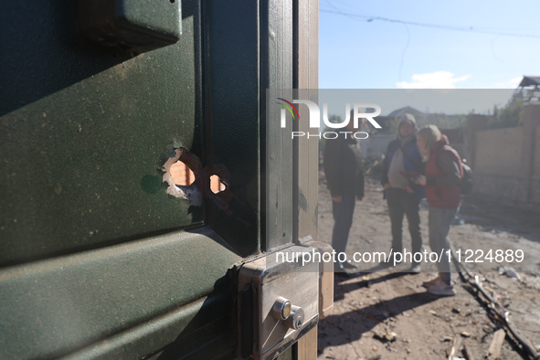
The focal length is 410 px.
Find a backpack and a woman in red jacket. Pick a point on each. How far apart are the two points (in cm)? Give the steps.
Backpack: pixel (466, 180), depth ≈ 419.8 cm
Woman in red jacket: pixel (439, 198), depth ≈ 406.9 cm
Difference across the image ≈ 37.0 cm
Depth difference = 419.8 − 406.9 = 12.9 cm
Distance = √(difference across the image² + depth difference²) = √(37.0² + 12.9²) = 39.2 cm
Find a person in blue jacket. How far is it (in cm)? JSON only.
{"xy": [405, 186], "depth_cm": 458.6}
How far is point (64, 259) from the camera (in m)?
1.294
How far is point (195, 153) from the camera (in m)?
1.521
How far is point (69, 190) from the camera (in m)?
1.296
